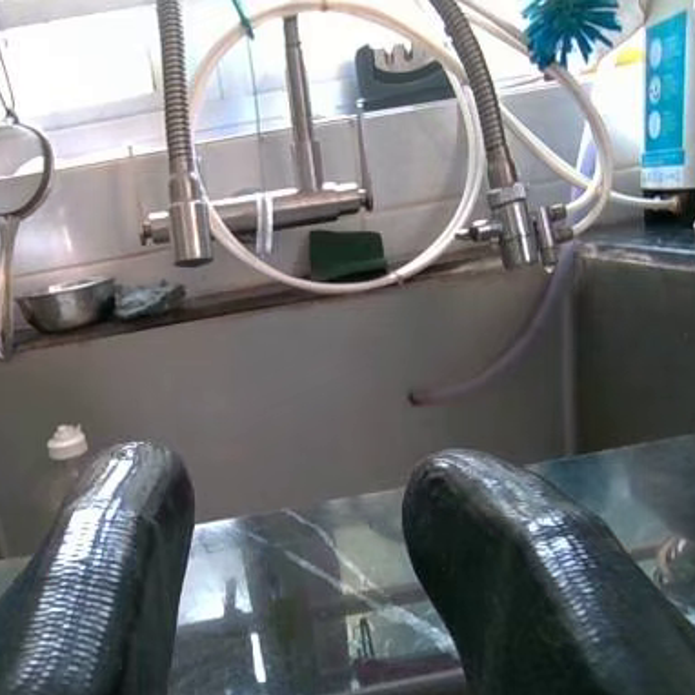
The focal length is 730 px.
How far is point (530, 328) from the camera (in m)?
0.596
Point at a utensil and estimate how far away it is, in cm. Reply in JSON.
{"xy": [8, 191], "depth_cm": 59.1}
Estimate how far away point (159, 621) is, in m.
0.076
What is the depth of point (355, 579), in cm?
16.1
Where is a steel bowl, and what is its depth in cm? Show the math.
Location: (68, 304)
Edges: (26, 318), (113, 291)
Size in pixels = sqrt((113 - 26)^2 + (318 - 291)^2) = 91 px
Real size ≈ 7.2 cm
Distance from the camera = focal length * real size / size in pixels = 730 * 7.2 / 91 = 57.8 cm
